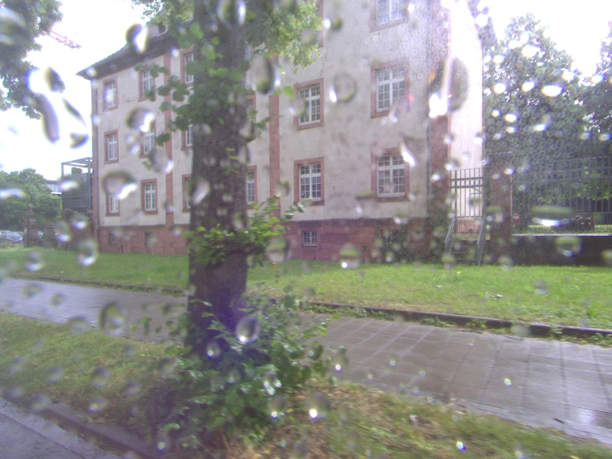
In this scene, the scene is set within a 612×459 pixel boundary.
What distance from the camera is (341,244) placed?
16276 mm

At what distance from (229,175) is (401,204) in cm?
1266

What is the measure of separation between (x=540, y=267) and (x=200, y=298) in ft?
31.6

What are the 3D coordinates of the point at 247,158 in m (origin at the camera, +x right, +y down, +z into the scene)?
(-0.48, -0.56, 3.17)

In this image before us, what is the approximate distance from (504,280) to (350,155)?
9302mm

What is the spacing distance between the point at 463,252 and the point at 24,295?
1286 cm

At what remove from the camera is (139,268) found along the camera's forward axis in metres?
12.4

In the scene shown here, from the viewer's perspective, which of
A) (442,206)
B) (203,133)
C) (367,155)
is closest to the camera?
(203,133)

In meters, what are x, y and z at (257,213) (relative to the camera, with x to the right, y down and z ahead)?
(-0.43, -0.13, 3.38)

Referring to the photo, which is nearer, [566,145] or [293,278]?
[293,278]

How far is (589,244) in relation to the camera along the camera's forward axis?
1175 centimetres

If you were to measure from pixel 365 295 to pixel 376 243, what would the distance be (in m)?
8.57

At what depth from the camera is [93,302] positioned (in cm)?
783

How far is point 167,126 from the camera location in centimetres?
302

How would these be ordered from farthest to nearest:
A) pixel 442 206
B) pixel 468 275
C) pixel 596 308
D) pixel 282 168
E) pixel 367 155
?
pixel 282 168, pixel 367 155, pixel 442 206, pixel 468 275, pixel 596 308

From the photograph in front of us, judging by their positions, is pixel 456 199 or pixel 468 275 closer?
pixel 468 275

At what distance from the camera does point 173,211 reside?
22.0 metres

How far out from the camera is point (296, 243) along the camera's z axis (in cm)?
1745

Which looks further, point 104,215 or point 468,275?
point 104,215

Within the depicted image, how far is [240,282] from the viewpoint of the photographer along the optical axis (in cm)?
313

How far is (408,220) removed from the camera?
14.7 meters

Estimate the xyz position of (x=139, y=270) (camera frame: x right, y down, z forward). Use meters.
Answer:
(-5.32, 1.25, 12.30)

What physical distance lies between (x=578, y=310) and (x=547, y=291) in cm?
124
